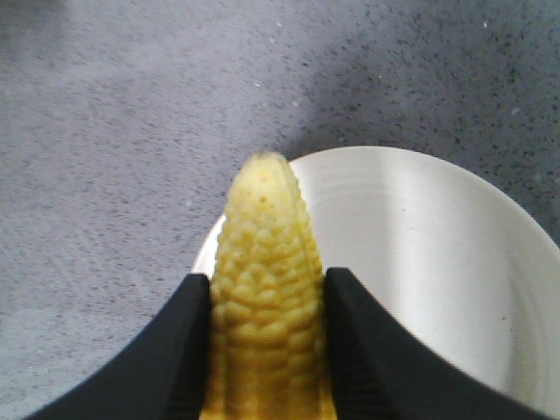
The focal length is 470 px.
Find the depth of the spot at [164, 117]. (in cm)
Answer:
Approx. 31.4 cm
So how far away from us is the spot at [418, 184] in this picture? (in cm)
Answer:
Approx. 22.5 cm
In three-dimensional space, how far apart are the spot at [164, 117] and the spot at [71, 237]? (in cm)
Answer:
Approx. 11.0 cm
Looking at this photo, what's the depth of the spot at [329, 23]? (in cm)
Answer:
Approx. 27.3 cm
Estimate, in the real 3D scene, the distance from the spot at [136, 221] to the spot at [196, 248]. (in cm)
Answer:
Approx. 5.1 cm
